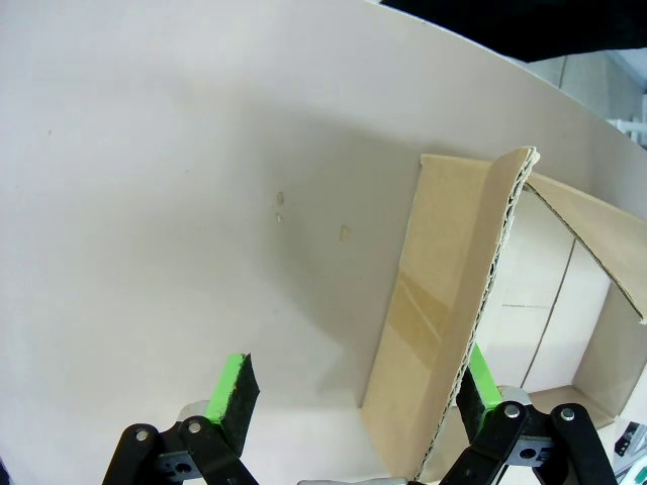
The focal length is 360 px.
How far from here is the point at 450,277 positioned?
22.7 cm

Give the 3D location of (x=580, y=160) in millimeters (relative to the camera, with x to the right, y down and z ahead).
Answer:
(287, -115, 341)

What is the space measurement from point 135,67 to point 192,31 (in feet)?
0.160

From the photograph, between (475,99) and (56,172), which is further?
(475,99)

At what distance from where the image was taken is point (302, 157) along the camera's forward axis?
0.267 meters

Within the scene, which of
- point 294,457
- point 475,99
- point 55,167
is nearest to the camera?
point 55,167

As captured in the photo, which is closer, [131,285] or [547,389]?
[131,285]

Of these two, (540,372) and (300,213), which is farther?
(540,372)

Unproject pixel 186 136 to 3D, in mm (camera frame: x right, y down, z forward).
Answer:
(-104, -89, 240)

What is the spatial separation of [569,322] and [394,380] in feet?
0.925

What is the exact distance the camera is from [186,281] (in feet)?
0.888

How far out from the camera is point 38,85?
192mm

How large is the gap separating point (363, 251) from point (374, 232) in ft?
0.058

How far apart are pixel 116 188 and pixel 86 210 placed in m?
0.031

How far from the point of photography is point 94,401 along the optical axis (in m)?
0.277

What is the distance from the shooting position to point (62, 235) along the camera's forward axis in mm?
232

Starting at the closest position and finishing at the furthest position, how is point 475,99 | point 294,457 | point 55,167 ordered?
1. point 55,167
2. point 475,99
3. point 294,457

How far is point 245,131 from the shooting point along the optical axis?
250 millimetres

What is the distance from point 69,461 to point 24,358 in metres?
0.139

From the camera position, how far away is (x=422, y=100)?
0.276 meters

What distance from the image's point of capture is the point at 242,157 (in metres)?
0.255

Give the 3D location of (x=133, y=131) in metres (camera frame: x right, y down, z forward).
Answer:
(-0.143, -0.094, 0.228)

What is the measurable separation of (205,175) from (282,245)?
8.0 centimetres
